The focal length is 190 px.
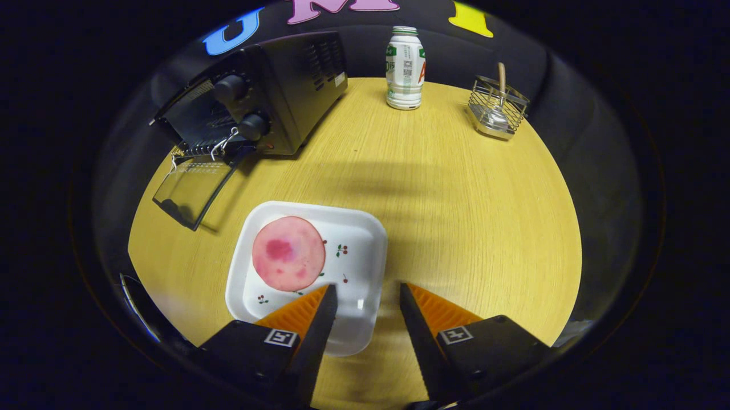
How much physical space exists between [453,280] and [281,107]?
0.882ft

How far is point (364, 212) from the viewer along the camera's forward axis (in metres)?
0.184

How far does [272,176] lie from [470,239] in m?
0.262

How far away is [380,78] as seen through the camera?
371 millimetres

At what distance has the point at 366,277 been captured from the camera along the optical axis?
0.165 metres

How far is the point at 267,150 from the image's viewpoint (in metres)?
0.210

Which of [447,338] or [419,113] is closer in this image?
[447,338]

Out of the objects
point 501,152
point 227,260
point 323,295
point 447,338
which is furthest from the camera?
point 501,152

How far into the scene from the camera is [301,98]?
0.587 ft

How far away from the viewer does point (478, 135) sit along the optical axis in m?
0.248

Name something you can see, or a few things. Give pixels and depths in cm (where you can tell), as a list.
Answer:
- white square plate (357, 239): 18.2 cm
- small wire basket (497, 106)
- black toaster oven (267, 91): 12.4 cm

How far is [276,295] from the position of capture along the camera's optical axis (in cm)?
15.6

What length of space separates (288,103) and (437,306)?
25.8 cm

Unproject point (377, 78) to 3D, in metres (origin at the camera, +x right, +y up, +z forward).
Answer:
(0.020, 0.413, 0.374)

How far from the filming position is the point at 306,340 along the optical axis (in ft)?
0.232

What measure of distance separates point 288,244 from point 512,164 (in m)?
0.332

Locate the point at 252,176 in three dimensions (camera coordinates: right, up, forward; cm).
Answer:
(-17.6, 6.2, 23.6)

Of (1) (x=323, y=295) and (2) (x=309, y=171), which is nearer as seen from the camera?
(1) (x=323, y=295)
